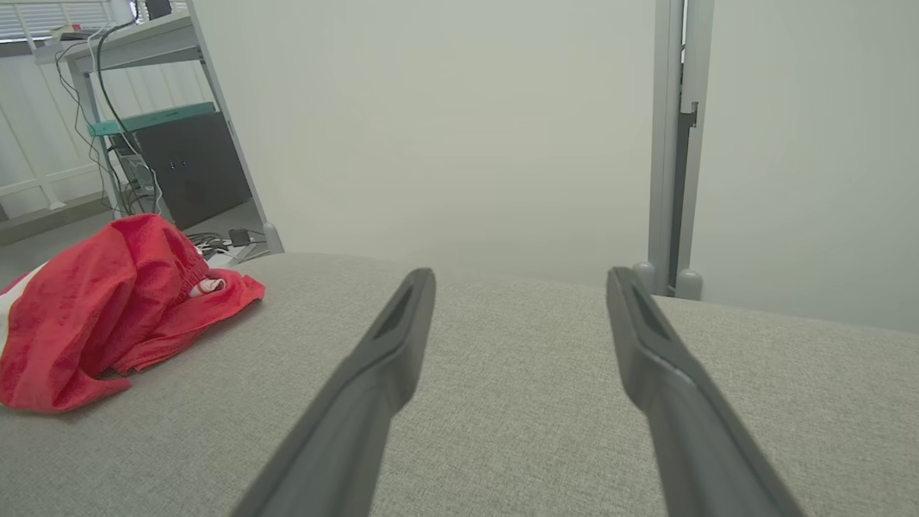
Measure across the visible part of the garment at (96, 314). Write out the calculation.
Actual size ≈ 11.4 cm
Endpoints: (57, 255), (134, 372)
Size in pixels = √((134 − 57)² + (372 − 255)²) = 140 px
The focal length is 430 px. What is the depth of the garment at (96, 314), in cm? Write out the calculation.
Distance = focal length × actual size ÷ size in pixels = 430 × 11.4 ÷ 140 = 35.0 cm
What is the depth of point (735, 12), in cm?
52.4
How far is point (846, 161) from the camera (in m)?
0.535
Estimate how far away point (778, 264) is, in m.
0.626
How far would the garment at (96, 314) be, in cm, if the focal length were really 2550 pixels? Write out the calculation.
Distance = focal length × actual size ÷ size in pixels = 2550 × 11.4 ÷ 140 = 207.6 cm
